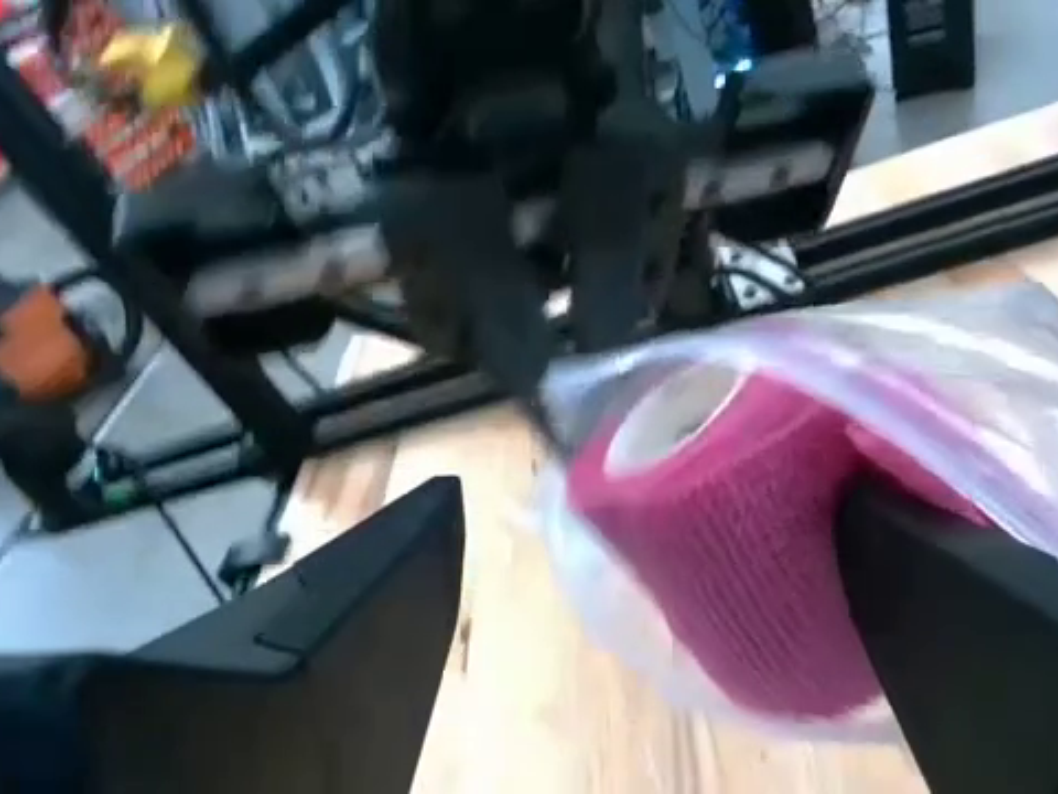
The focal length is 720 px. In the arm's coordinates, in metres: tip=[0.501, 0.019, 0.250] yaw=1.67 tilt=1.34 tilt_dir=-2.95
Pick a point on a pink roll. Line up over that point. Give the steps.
Pink roll: at (708, 481)
Going straight down, the gripper lands at: (658, 536)
Error right in the image: about 0.010 m
Error up in the image: about -0.002 m
Image right, in the arm's axes = (cos(yaw), sin(yaw)) = (cos(1.67), sin(1.67)) = (-0.099, 0.995)
Image up, in the arm's axes = (-sin(yaw), cos(yaw)) = (-0.995, -0.099)
Move = error right * image right + error up * image up = 0.010 * (-0.099, 0.995) + (-0.002) * (-0.995, -0.099) = (0.001, 0.010) m
New position = tip + move = (0.501, 0.019) + (0.001, 0.010) = (0.502, 0.029) m
Distance to move = sqrt(0.001^2 + 0.010^2) = 0.010 m
Already lined up (within 0.02 m)? 0.010 < 0.02, so yes
